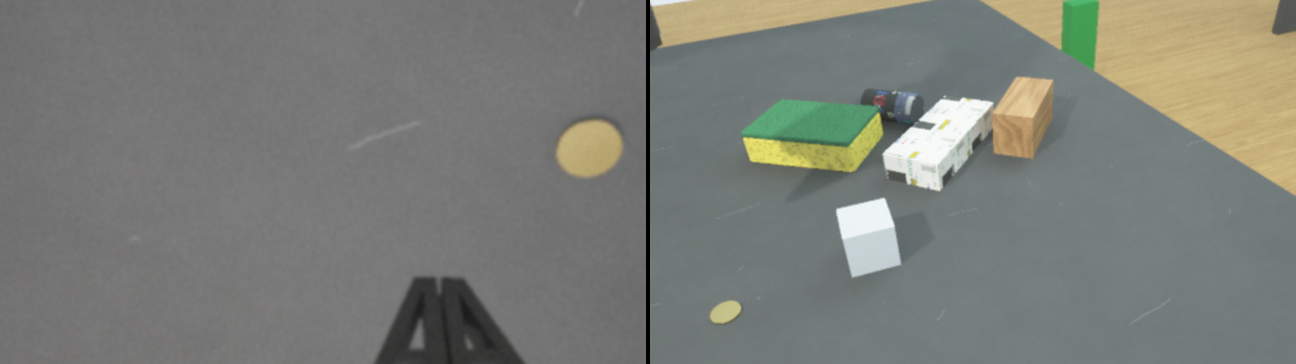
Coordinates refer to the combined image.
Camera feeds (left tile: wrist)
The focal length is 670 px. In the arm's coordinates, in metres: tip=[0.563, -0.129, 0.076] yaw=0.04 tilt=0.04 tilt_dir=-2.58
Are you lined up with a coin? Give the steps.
Coin: pixel (589, 148)
Where the gripper would land: (423, 39)
Error right in the image ~ 0.054 m
Error up in the image ~ -0.034 m
Image right, in the arm's axes = (cos(yaw), sin(yaw)) = (cos(0.04), sin(0.04)) = (0.999, 0.040)
Image up, in the arm's axes = (-sin(yaw), cos(yaw)) = (-0.040, 0.999)
Move = error right * image right + error up * image up = 0.054 * (0.999, 0.040) + (-0.034) * (-0.040, 0.999) = (0.055, -0.032) m
Target = tip + move = (0.563, -0.129) + (0.055, -0.032) = (0.618, -0.161) m
Distance to move = sqrt(0.055**2 + (-0.032)**2) = 0.064 m
Lined up (within 0.02 m)? 0.064 >= 0.02, so no
